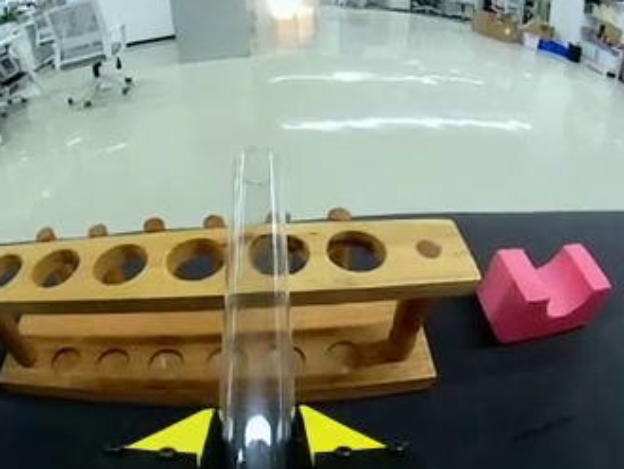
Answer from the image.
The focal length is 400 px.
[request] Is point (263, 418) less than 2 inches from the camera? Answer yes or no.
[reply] no
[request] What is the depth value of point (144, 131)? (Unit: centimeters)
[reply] From the viewpoint of this photo, point (144, 131) is 230.4 centimeters away.
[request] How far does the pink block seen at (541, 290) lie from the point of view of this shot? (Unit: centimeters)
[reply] The distance between the lens and the pink block seen at (541, 290) is 19.9 centimeters.
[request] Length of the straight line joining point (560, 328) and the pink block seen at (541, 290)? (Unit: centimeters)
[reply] The vector from point (560, 328) to the pink block seen at (541, 290) has a length of 4.5 centimeters.
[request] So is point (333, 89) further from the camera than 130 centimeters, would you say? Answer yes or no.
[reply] yes
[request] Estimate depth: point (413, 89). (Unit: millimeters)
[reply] From where the picture was taken, point (413, 89) is about 2954 millimeters away.
